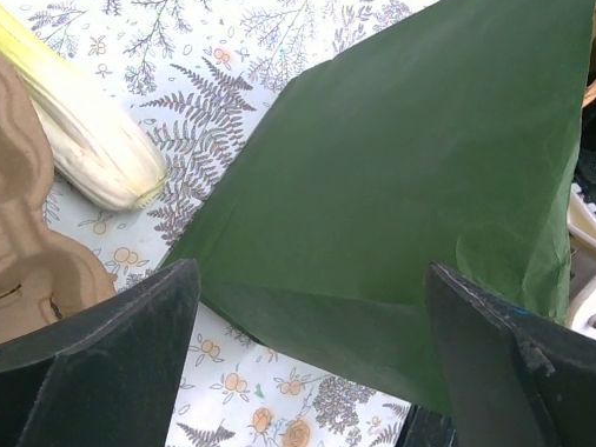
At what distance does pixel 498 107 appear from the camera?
0.543 ft

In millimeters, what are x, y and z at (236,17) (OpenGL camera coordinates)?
(-53, 178, -397)

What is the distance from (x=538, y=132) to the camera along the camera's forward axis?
147 millimetres

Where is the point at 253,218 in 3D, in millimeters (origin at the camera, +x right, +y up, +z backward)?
(-27, 3, -283)

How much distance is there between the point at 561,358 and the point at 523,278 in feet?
0.21

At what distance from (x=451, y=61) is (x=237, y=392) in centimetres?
29.4

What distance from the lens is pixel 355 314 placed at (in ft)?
0.61

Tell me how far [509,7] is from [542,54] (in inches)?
1.63

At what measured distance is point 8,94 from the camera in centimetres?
24.5

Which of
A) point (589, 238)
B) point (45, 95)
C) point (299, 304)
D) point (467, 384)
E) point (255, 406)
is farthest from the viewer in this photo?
point (255, 406)

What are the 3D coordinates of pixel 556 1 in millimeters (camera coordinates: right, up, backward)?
(98, 84, -168)

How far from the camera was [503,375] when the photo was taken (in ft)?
0.28

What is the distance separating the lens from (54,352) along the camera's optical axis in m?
0.08

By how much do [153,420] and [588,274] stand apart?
0.16 m

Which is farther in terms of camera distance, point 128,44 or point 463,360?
point 128,44

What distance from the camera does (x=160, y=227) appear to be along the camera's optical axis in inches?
13.81

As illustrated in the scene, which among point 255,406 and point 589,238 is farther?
point 255,406

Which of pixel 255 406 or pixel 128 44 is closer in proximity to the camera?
pixel 128 44

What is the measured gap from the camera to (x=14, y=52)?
0.28m

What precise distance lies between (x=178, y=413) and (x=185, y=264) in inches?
9.89

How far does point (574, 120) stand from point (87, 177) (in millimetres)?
264

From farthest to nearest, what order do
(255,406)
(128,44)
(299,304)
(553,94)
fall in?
(255,406) → (128,44) → (299,304) → (553,94)

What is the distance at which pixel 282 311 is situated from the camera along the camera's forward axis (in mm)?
245
